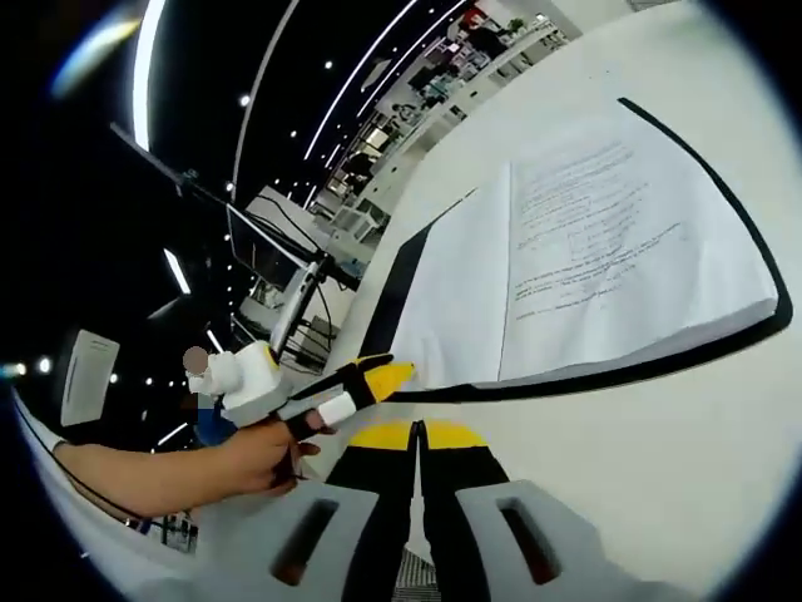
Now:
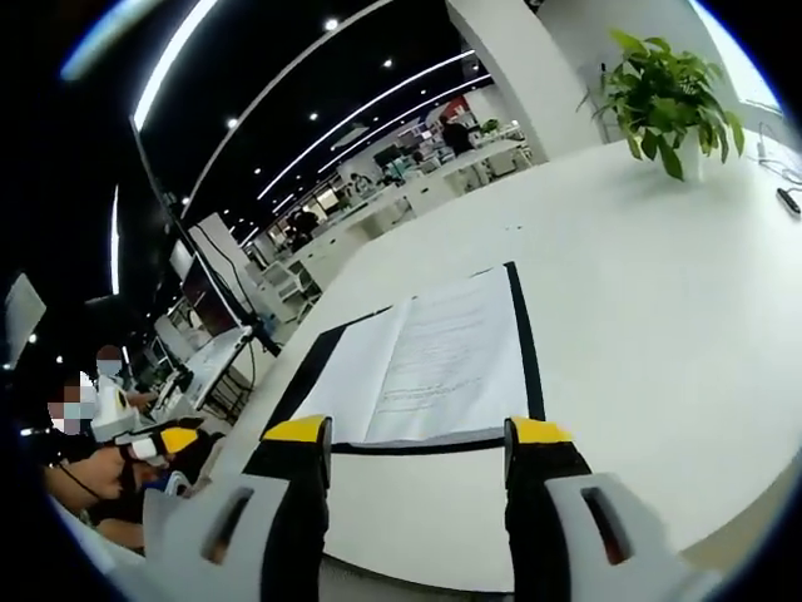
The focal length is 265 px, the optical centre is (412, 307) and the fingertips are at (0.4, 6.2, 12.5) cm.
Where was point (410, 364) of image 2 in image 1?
[545, 233]
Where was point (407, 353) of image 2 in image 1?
[534, 219]
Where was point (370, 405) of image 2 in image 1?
[497, 314]
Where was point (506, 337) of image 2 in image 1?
[681, 164]
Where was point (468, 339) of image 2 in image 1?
[623, 177]
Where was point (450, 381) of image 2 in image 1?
[629, 240]
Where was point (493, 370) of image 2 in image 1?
[693, 207]
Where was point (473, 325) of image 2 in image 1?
[621, 160]
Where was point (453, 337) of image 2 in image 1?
[598, 182]
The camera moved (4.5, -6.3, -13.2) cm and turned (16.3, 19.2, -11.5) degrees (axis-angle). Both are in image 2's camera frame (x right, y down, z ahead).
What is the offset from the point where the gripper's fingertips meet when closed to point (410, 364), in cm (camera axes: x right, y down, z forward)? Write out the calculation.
Same point in image 1: (545, 233)
Lens distortion: too large to triangulate
Depth by eye ≈ 35.3 cm
Right of the camera = (x - centre x) · depth / focal length = (410 - 412) · 35.3 / 265 = -0.3 cm
Down from the camera = (y - centre y) · depth / focal length = (364 - 307) · 35.3 / 265 = 7.6 cm
From the fingertips = (right, down, depth) - fingertips = (-0.3, 7.6, 35.3) - (0.4, 6.2, 12.5) = (-0.7, 1.4, 22.8) cm
Between the fingers? no
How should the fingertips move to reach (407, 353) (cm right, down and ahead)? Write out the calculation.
Same point in image 1: (534, 219)
Lens distortion: too large to triangulate
Depth by eye ≈ 37.8 cm
Right of the camera = (x - centre x) · depth / focal length = (407 - 412) · 37.8 / 265 = -0.7 cm
Down from the camera = (y - centre y) · depth / focal length = (353 - 307) · 37.8 / 265 = 6.6 cm
From the fingertips = (right, down, depth) - fingertips = (-0.7, 6.6, 37.8) - (0.4, 6.2, 12.5) = (-1.1, 0.4, 25.3) cm
Between the fingers? no
